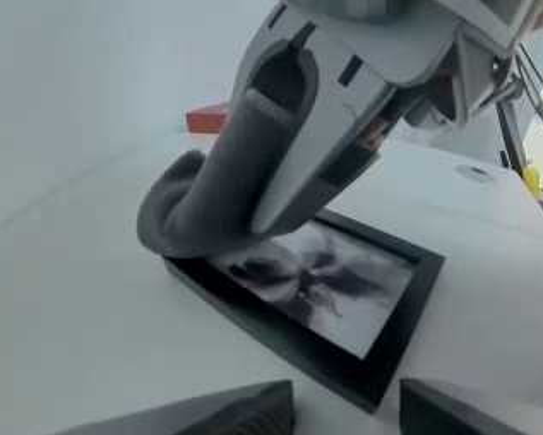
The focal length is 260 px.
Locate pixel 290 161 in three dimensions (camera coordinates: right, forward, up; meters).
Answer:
(0.008, 0.115, 0.025)

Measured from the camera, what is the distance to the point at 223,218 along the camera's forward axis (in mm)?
137

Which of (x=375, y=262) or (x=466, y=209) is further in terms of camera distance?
(x=466, y=209)

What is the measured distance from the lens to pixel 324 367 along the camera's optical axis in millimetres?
101

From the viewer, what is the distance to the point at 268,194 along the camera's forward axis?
5.07 inches

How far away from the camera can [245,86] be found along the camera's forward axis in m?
0.142

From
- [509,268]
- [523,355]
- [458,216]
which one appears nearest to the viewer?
[523,355]

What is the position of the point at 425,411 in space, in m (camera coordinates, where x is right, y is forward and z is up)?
(0.046, 0.057, -0.062)

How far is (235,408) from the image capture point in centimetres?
6.1

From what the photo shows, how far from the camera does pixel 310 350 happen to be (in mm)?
110

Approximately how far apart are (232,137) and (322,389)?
0.124 meters

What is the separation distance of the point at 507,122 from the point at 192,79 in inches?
48.56

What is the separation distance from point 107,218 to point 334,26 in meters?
0.253

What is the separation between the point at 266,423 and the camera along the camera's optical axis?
61mm

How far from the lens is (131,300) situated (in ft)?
0.522

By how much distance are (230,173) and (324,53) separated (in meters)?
0.067

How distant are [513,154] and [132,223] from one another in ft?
4.593

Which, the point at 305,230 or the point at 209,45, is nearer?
the point at 305,230

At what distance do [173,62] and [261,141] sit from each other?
0.442 m

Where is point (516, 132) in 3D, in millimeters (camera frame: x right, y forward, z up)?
(1170, 909, 490)

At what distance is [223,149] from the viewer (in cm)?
12.8

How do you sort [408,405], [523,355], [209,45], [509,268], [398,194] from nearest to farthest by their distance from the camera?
1. [408,405]
2. [523,355]
3. [509,268]
4. [398,194]
5. [209,45]

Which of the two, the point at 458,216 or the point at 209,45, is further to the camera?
the point at 209,45
